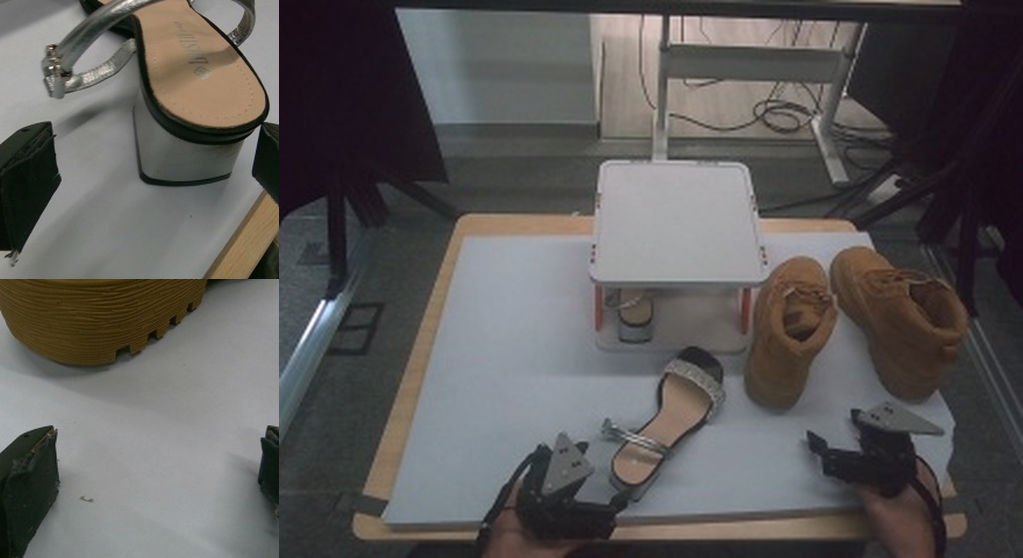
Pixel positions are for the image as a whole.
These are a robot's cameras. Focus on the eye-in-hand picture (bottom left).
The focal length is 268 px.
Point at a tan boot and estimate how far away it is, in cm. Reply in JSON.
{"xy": [97, 316], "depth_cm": 11.0}
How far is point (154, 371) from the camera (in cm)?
13.4
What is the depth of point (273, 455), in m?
0.080
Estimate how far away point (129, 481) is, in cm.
10.3
